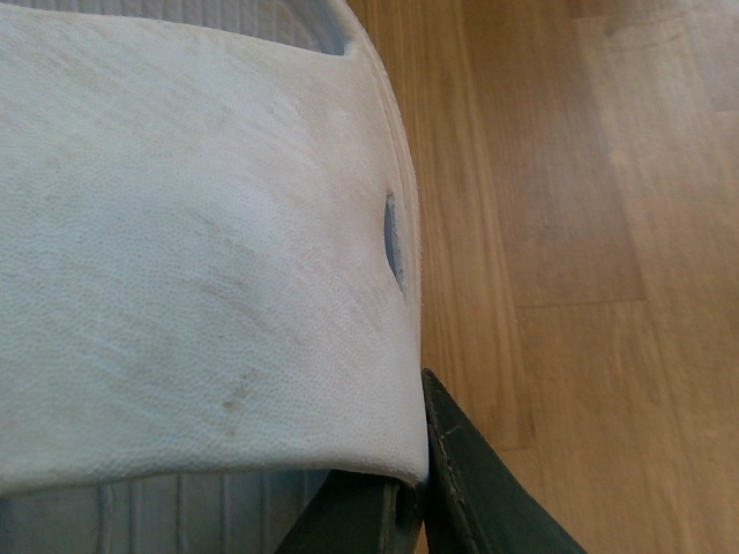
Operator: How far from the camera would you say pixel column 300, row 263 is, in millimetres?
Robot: 64 mm from the camera.
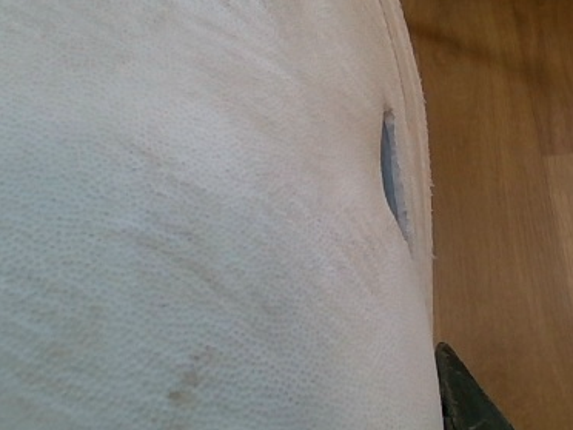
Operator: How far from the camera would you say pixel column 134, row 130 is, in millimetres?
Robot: 63 mm from the camera.
